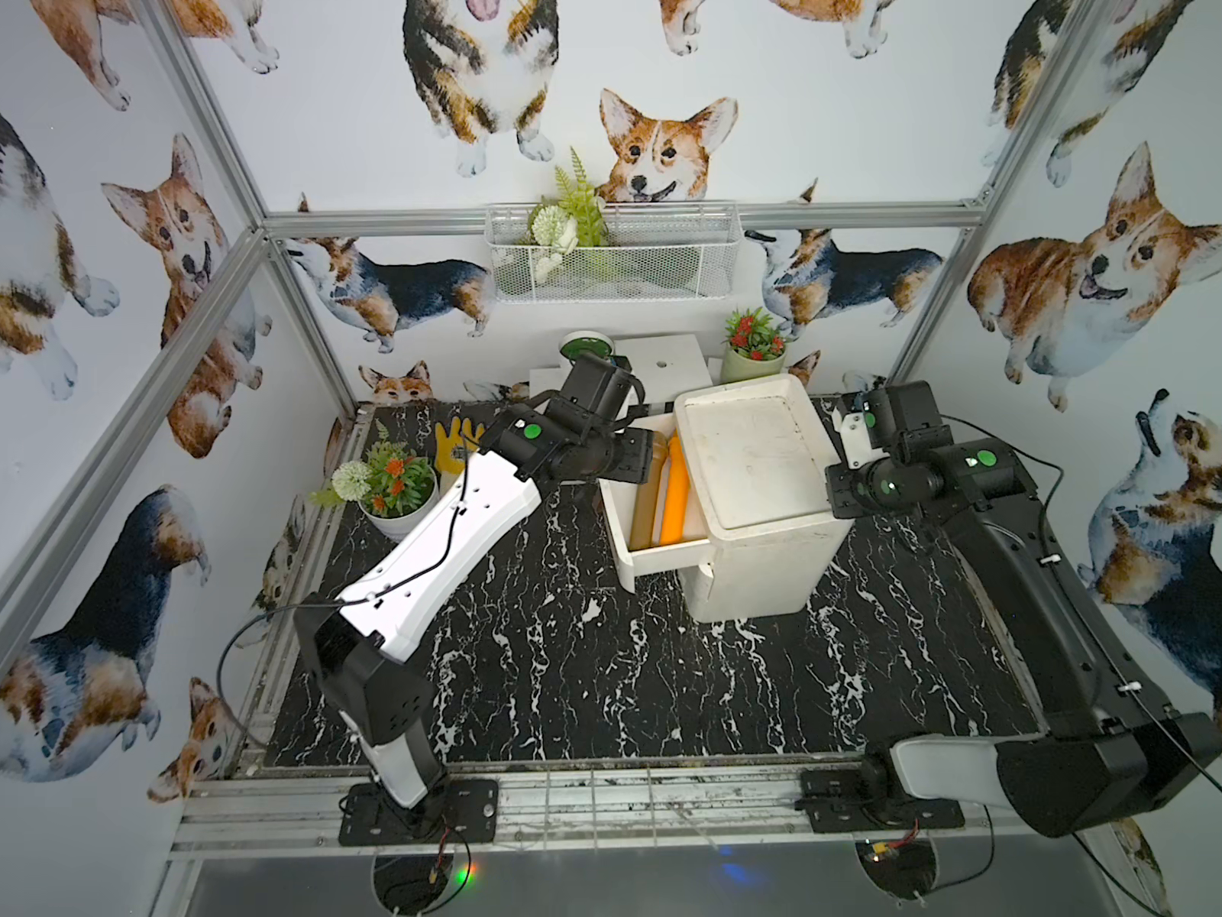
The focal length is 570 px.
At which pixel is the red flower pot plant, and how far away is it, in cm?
(754, 345), 94.7 cm
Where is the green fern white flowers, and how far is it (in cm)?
(574, 215), 82.6 cm
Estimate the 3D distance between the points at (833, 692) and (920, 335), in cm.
71.3
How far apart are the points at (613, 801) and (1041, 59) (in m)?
1.183
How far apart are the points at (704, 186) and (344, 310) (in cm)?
69.5
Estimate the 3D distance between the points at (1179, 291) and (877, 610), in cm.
56.8
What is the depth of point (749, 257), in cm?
101.0
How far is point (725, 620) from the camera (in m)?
0.925
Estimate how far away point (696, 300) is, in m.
0.929
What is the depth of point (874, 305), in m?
1.105
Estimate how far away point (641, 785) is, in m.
0.781
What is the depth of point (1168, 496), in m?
0.680
